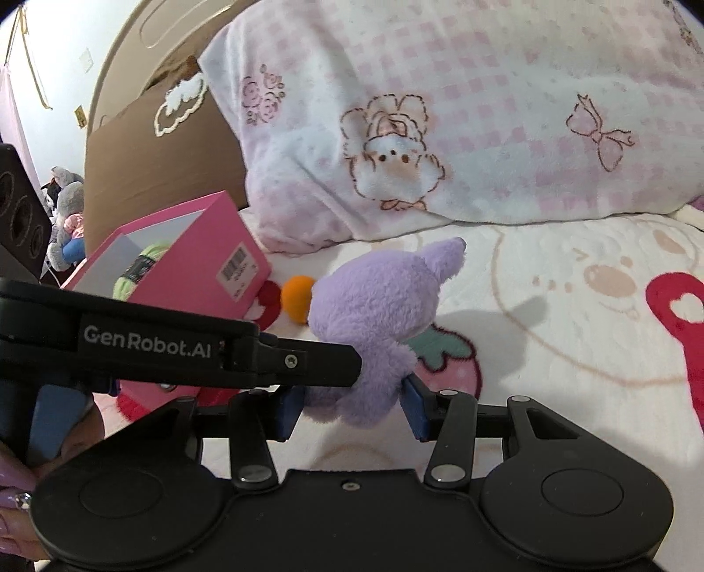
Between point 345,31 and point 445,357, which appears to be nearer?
point 445,357

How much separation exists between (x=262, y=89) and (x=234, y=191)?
0.193 meters

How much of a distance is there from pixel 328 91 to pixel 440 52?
12.5 cm

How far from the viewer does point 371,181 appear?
30.4 centimetres

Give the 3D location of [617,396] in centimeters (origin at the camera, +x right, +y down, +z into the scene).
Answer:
(16.6, 5.7, 14.7)

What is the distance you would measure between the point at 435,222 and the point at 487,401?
19.1cm

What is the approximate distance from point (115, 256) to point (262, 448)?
512 millimetres

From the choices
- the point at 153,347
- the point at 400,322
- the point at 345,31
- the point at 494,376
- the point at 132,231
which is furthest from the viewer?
the point at 132,231

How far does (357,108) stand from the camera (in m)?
0.286

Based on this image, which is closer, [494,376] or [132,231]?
[494,376]

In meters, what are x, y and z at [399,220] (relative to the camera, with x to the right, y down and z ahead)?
(0.049, -0.085, 0.321)

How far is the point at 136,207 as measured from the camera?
1.703 feet

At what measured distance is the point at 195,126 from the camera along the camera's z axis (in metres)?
0.421

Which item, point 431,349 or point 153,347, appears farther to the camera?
point 431,349

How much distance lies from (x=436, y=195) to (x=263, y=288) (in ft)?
0.673

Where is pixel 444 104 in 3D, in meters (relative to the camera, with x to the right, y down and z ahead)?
(0.091, -0.195, 0.266)

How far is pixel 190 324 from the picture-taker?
0.076 m

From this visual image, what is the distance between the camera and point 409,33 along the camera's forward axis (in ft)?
0.814

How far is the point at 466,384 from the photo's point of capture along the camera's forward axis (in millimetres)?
200

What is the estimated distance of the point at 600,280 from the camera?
0.206 metres

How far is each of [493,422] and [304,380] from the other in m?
0.066

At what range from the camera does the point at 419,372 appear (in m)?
0.219

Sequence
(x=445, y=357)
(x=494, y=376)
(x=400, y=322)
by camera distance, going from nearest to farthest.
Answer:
1. (x=400, y=322)
2. (x=494, y=376)
3. (x=445, y=357)
